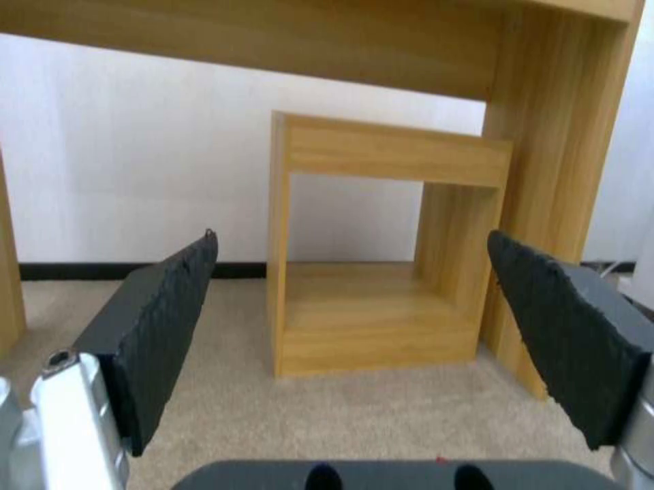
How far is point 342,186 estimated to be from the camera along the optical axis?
1.219 metres

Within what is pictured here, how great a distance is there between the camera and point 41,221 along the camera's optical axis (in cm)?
104.3

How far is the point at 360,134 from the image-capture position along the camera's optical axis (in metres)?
0.683

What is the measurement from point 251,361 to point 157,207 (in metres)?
0.568

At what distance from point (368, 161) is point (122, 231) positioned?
0.870m

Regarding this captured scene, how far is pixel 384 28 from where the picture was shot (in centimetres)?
83.2

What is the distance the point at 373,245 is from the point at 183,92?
0.778 metres

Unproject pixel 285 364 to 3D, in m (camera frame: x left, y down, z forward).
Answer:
(0.099, 0.212, 0.780)

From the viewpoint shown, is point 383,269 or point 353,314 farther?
point 383,269

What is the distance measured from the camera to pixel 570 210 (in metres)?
0.714

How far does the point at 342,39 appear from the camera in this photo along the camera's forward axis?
81.6 cm

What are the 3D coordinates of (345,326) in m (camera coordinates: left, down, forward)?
(-0.044, 0.152, 0.820)

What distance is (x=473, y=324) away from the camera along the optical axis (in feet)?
2.868

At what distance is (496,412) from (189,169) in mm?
1032

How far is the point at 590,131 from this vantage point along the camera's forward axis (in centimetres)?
67.0

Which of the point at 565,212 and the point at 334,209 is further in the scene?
the point at 334,209

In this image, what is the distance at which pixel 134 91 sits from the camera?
101.5 centimetres

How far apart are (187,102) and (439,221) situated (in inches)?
33.52

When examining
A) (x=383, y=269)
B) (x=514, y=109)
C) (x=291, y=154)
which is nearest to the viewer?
(x=291, y=154)

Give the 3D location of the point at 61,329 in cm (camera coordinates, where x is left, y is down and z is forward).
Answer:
(69.4, 16.8, 85.7)

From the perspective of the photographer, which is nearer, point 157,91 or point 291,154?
point 291,154

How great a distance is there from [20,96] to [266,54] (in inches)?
30.21

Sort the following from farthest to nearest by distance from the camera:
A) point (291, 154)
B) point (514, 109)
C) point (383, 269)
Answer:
point (383, 269), point (514, 109), point (291, 154)
